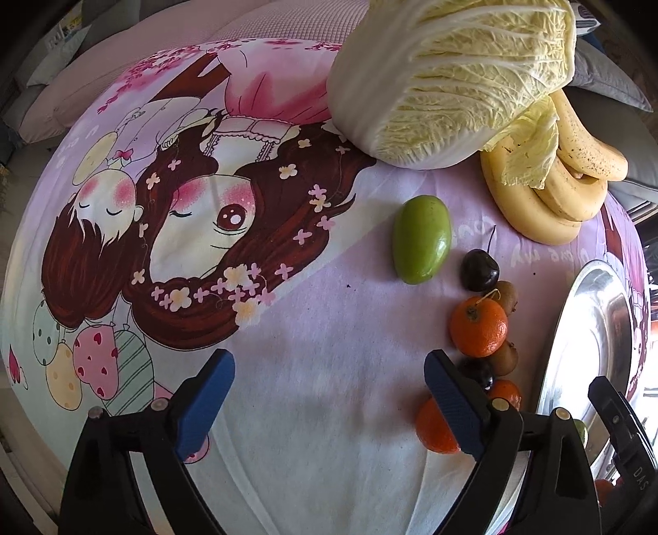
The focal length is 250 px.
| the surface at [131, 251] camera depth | 15 cm |
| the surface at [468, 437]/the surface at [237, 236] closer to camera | the surface at [468, 437] |
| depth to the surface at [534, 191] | 14 cm |
